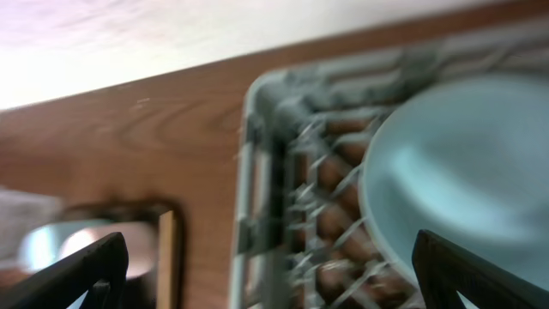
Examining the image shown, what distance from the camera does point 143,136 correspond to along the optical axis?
0.463 meters

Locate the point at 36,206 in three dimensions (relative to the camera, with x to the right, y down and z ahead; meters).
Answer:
(-0.406, 0.092, 0.475)

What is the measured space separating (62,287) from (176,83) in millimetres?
437

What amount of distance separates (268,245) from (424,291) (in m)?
0.196

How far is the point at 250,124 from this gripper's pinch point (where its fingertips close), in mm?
180

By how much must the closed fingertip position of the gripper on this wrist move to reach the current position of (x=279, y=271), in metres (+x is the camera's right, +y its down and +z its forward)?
(0.007, 0.084, 0.185)

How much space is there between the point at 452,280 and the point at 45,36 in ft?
1.772

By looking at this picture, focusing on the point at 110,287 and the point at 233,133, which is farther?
the point at 233,133

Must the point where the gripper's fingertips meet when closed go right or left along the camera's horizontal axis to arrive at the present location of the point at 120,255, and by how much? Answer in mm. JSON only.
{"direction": "left", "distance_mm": 46}

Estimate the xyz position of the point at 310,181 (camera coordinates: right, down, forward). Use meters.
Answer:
(0.042, 0.031, 0.308)

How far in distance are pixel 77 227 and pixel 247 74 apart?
323mm

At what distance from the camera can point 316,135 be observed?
0.317 meters

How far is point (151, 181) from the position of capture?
429 millimetres

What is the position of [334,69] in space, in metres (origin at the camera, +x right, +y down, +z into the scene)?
(0.054, -0.073, 0.240)

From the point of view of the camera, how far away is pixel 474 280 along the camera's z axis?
0.065 meters

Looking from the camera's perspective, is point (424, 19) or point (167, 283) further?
point (167, 283)

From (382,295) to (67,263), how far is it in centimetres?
27.0

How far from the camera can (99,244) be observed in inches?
3.16

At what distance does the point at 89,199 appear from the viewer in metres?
0.481

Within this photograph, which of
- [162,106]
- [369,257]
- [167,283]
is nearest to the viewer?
[369,257]

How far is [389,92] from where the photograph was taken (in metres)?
0.270

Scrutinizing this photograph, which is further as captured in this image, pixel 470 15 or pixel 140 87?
pixel 140 87

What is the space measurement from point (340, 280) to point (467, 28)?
0.294 metres

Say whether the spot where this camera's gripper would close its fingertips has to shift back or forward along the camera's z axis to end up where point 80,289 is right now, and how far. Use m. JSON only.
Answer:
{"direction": "back", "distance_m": 0.026}

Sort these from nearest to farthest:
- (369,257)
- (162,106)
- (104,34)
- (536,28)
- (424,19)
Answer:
(536,28)
(369,257)
(424,19)
(104,34)
(162,106)

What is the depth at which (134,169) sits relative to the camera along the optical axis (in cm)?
45.2

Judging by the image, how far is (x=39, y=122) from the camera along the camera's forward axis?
2.045 feet
